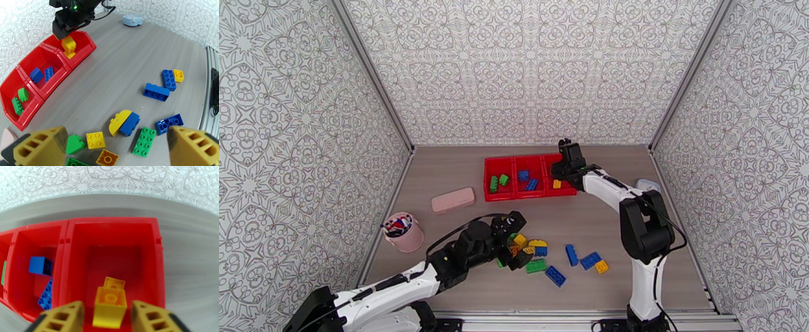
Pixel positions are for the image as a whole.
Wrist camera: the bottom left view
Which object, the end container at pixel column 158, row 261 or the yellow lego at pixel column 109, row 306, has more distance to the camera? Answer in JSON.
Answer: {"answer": "end container"}
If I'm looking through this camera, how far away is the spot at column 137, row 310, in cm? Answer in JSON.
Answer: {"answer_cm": 7}
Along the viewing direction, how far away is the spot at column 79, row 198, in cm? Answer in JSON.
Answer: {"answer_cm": 27}
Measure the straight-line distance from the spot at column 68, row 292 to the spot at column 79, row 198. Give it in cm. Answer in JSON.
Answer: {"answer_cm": 24}
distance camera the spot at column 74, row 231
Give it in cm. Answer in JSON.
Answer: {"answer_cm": 14}
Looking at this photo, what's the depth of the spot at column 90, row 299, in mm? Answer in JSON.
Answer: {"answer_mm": 181}
